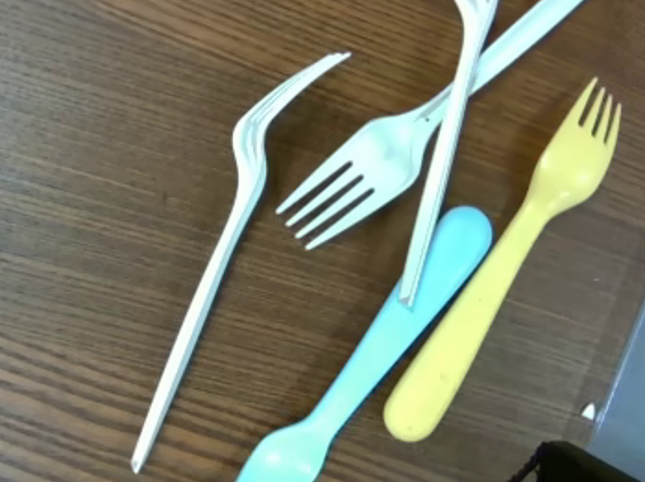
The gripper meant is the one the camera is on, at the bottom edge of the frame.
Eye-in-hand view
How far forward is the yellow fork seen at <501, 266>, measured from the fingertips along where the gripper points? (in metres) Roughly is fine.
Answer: 0.13 m
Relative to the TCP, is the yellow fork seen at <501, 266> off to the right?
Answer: yep
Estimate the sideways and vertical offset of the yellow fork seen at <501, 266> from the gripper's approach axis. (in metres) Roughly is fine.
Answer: 0.10 m to the right, 0.03 m down
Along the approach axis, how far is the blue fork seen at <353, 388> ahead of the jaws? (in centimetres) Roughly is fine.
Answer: 11 cm
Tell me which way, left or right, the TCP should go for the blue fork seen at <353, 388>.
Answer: right
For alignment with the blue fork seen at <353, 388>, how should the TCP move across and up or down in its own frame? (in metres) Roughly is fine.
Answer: 0.04 m to the right, 0.07 m down
